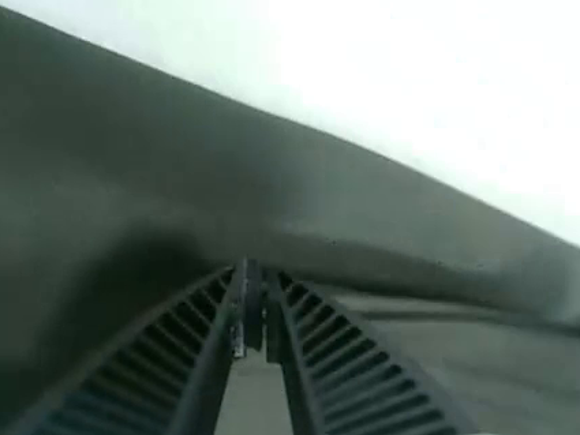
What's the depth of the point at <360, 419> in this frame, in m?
0.087
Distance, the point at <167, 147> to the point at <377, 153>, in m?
0.050
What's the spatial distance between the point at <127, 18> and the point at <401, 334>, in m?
0.099
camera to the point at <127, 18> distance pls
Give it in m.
0.137
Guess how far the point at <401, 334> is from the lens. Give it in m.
0.154
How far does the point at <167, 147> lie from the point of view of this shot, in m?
0.143
